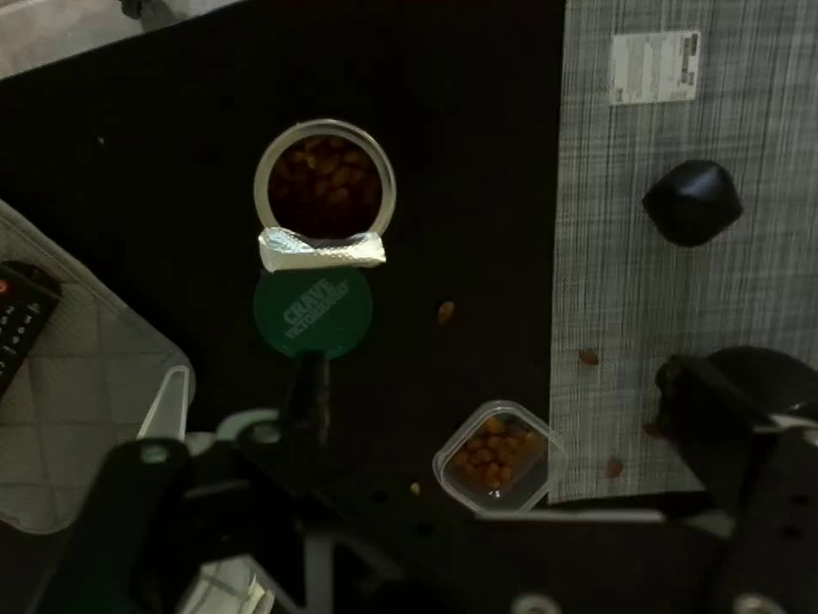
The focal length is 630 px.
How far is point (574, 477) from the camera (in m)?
0.533
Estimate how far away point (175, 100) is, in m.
0.418
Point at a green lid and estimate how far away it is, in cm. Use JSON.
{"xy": [312, 304], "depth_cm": 46.4}
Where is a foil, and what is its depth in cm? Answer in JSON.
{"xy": [292, 250], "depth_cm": 36.8}
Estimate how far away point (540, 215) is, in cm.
45.6
